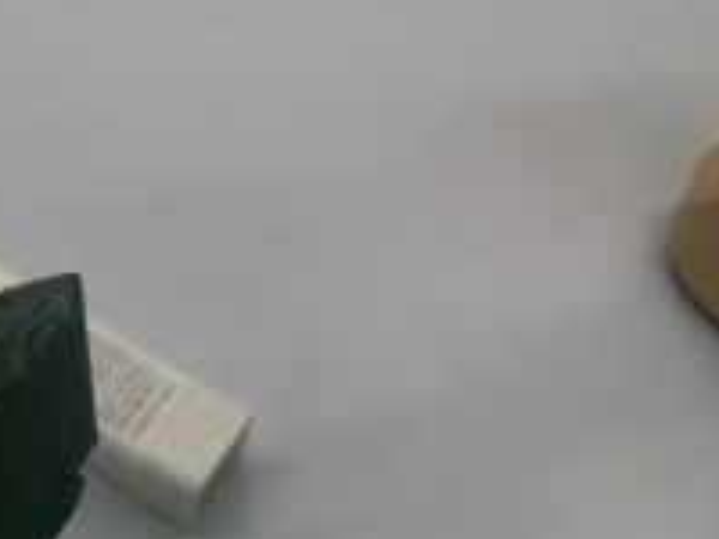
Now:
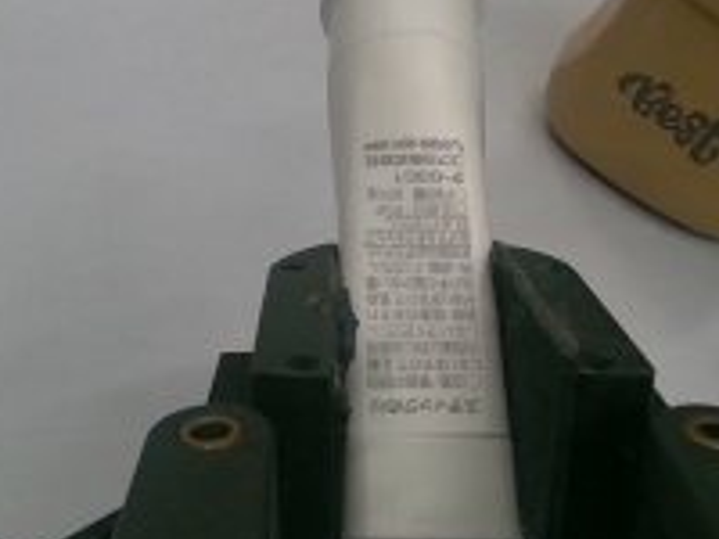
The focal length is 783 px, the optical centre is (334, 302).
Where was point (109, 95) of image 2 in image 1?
[161, 216]
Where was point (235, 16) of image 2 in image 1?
[313, 115]
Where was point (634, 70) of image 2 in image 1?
out of view
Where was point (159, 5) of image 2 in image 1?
[228, 100]
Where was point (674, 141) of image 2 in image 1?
out of view
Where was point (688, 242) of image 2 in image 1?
out of view
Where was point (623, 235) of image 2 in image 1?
out of view
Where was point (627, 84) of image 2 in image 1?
out of view
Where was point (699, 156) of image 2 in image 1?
out of view
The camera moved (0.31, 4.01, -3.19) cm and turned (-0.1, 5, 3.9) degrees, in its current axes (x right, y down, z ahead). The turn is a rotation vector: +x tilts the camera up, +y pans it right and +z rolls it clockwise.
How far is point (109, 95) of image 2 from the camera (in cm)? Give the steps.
Same point in image 1: (161, 216)
Lens distortion: small
Without the rotation = (161, 216) rotated by (0.1, -5, -3.9) degrees = (82, 227)
Parallax in y = 227 - 95 = 132 px
Pixels from centre = 227 - 302 = -75 px
Depth = (focal length × move down - pixels from centre × move ahead) / parallax = (783 × 4.01 - (-75) × (-3.19)) / 132 = (3139.83 - 239.25) / 132 = 2900.58 / 132 = 22.0 cm
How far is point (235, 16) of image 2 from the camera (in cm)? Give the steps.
Same point in image 1: (313, 115)
Lens distortion: small
Without the rotation = (313, 115) rotated by (0.1, -5, -3.9) degrees = (231, 116)
Parallax in y = 116 - 16 = 100 px
Pixels from centre = 116 - 302 = -186 px
Depth = (focal length × move down - pixels from centre × move ahead) / parallax = (783 × 4.01 - (-186) × (-3.19)) / 100 = (3139.83 - 593.34) / 100 = 2546.49 / 100 = 25.5 cm
